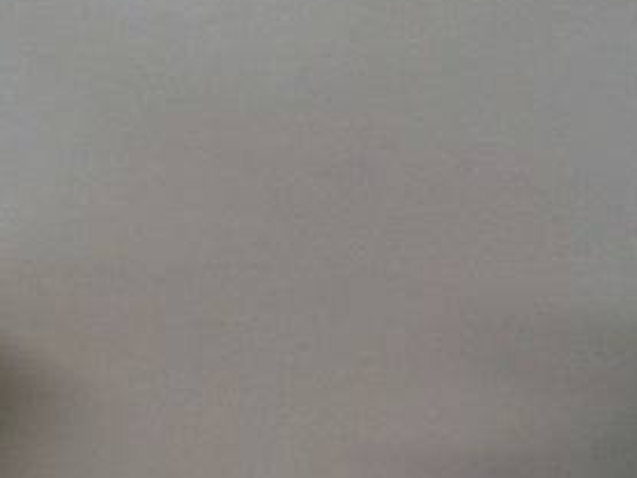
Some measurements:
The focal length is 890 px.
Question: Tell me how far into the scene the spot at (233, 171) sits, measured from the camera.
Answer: 48.4 centimeters

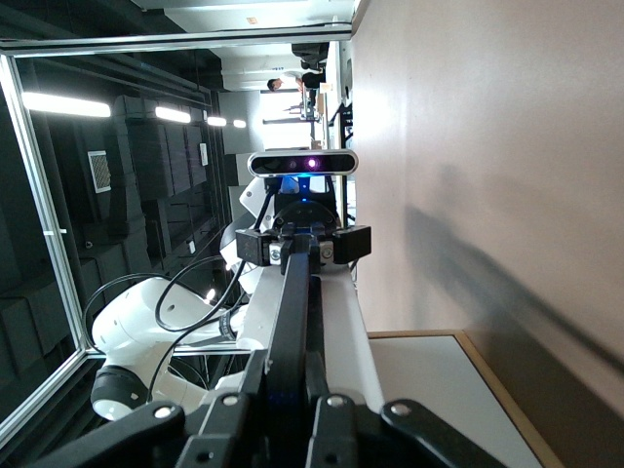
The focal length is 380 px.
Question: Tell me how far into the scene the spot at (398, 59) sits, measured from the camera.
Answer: 62.3 centimeters

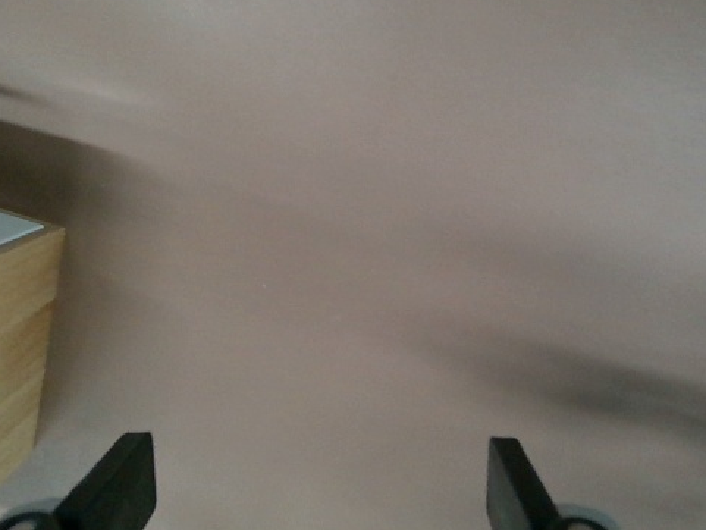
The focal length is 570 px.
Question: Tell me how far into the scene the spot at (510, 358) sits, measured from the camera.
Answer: 53.8 centimeters

